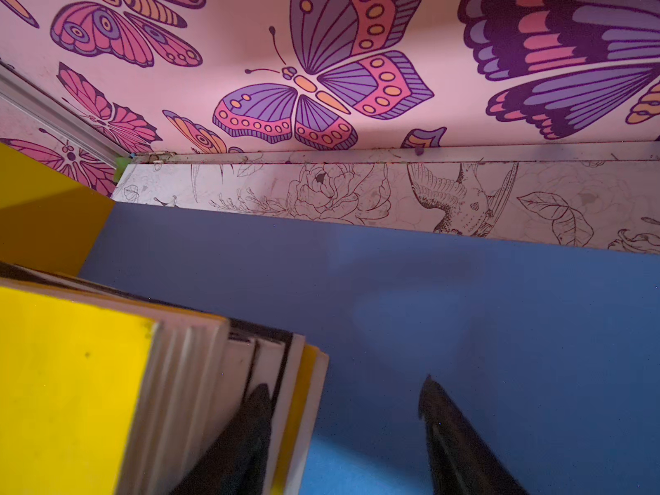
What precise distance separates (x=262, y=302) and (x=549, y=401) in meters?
0.13

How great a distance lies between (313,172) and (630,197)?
0.32 meters

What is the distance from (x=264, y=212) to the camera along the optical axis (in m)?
0.38

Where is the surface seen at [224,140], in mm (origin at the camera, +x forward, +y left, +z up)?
(448, 166, 158)

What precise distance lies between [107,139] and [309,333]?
61.0 cm

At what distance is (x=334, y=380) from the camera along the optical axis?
12.5 centimetres

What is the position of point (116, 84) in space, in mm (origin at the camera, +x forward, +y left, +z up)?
(398, 294, 210)

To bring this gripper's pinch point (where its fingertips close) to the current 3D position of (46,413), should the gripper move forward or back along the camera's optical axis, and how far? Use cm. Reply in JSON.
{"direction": "back", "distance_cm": 2.8}

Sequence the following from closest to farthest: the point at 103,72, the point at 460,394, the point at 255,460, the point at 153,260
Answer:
the point at 255,460, the point at 460,394, the point at 153,260, the point at 103,72

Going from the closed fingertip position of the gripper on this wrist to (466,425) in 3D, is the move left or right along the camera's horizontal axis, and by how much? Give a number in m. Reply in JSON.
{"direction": "right", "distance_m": 0.030}

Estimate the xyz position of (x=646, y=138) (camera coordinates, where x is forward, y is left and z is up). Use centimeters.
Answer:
(24.8, -30.6, 9.8)

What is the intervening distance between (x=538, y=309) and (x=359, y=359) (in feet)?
0.25

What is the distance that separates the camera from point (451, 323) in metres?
0.12

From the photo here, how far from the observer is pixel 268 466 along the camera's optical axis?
0.309 feet

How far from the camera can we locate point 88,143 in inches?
20.32

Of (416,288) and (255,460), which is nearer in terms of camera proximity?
(255,460)

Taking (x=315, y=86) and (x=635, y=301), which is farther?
(x=315, y=86)

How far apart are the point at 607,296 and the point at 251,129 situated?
0.41 meters

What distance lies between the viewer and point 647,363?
0.09m

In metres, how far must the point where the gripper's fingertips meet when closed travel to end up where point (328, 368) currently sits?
0.03

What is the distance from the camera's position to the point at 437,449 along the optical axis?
8.3cm

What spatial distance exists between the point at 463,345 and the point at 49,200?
27.9 centimetres

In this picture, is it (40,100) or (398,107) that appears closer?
(398,107)

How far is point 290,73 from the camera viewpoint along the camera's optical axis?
301 millimetres

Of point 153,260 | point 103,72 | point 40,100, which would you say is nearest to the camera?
point 153,260

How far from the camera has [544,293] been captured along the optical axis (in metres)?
0.11

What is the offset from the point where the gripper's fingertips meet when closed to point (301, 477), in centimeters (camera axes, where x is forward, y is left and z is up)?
(1.6, 1.7, -3.5)
